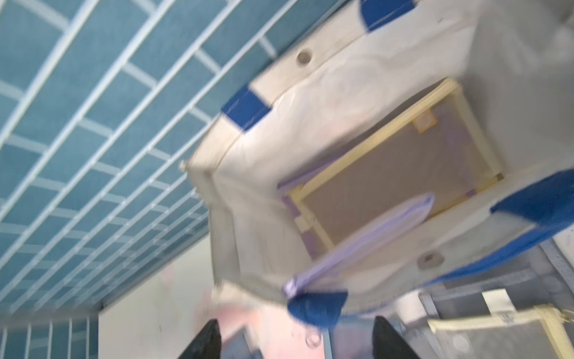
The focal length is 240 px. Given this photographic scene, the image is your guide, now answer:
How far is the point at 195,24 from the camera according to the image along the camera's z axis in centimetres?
24.9

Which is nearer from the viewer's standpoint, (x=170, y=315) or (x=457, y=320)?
(x=457, y=320)

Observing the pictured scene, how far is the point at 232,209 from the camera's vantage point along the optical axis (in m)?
0.239

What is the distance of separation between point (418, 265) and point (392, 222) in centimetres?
2.7

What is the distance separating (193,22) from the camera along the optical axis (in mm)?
247

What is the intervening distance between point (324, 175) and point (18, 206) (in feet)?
1.418

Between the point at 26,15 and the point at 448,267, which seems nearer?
the point at 448,267

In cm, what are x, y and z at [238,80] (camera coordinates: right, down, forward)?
(-6.2, -11.8, 31.5)

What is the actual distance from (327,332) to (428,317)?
0.472ft

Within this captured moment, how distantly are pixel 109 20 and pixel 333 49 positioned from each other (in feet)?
0.665

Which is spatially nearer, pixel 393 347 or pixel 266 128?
pixel 393 347

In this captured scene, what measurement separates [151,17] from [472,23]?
28.8 cm

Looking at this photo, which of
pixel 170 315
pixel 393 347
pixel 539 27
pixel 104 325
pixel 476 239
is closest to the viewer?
pixel 393 347

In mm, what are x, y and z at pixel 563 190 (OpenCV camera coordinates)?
(137, 5, 116)

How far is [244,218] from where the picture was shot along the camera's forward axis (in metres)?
0.247

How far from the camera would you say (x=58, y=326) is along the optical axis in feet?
2.020

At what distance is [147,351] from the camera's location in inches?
21.28

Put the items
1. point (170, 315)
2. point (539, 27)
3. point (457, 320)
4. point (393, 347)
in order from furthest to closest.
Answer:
point (170, 315) → point (457, 320) → point (539, 27) → point (393, 347)

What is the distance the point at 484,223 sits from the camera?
0.441 feet

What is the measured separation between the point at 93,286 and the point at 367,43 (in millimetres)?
772

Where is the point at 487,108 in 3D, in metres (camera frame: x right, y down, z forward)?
(0.208, -0.068, 0.248)

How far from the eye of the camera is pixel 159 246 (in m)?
0.571

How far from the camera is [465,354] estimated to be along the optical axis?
271 mm
